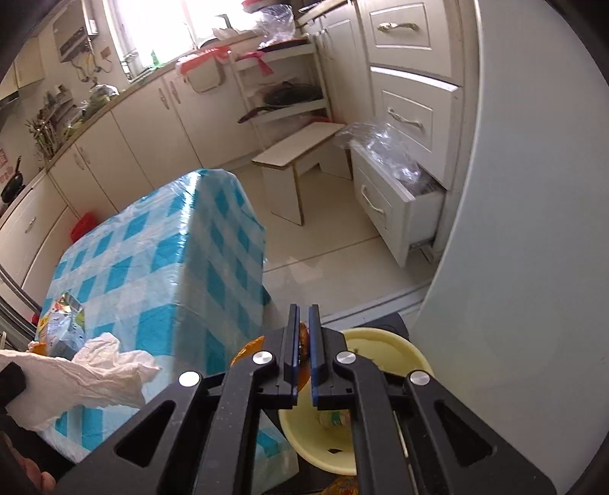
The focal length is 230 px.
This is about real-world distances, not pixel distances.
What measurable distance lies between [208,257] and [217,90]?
1087mm

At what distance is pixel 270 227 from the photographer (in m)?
0.92

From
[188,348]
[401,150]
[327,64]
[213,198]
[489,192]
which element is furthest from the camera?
[327,64]

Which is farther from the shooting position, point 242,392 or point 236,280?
point 236,280

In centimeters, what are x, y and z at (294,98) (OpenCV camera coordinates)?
(-4.9, -72.6, 91.4)

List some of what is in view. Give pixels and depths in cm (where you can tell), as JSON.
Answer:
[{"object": "white fridge", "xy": [533, 266]}, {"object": "open bottom drawer", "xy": [388, 201], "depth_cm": 51.9}, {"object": "small wooden stool", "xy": [293, 160], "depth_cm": 71.0}, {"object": "yellow bin", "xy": [385, 350], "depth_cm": 34.1}]

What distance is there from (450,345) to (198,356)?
1.145 ft

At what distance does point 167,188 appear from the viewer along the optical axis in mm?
394

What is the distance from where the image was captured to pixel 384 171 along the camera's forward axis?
497 millimetres

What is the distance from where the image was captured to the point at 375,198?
0.60 meters

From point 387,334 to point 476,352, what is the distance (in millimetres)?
136

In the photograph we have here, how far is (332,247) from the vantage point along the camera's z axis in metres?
0.78

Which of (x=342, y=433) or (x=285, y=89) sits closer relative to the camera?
(x=342, y=433)

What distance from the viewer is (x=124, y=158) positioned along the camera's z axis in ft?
3.35

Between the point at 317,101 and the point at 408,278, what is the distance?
0.84 meters

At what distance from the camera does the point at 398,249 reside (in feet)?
1.81

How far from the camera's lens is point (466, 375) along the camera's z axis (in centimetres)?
25.4

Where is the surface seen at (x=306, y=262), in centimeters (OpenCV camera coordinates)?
(0.7, 2.3, 76.8)
